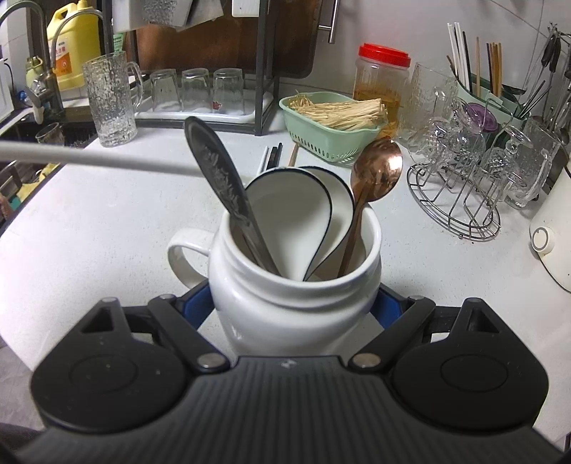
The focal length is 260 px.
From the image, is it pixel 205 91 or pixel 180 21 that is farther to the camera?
pixel 205 91

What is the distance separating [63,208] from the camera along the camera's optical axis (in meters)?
0.261

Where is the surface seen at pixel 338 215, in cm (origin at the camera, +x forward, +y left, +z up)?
(11.4, -2.1, 0.2)

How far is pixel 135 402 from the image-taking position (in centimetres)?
3.7

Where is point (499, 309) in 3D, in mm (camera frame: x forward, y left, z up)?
(213, -233, -100)

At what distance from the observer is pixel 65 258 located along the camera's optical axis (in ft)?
0.689

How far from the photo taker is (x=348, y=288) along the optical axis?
0.085 m

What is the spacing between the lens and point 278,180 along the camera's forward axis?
0.367 feet

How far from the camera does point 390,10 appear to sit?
0.347m

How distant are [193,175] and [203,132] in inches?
10.50

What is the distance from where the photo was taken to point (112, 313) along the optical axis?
0.217 feet

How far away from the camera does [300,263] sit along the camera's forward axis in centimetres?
11.4

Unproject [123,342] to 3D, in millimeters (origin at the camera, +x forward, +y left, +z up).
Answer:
(54, 43, -32)

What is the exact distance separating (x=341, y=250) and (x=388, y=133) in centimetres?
39.5

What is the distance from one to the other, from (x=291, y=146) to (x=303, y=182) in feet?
0.975

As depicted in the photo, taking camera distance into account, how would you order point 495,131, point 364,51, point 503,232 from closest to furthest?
point 495,131 < point 503,232 < point 364,51

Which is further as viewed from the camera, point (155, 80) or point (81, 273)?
point (155, 80)

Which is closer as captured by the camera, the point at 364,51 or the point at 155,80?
the point at 364,51

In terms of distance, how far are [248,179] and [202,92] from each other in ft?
0.755

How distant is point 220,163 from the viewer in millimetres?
85

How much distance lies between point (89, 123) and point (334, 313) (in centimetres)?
66.7

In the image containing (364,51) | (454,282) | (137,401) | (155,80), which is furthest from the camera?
(155,80)

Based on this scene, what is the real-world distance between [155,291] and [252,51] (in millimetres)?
404
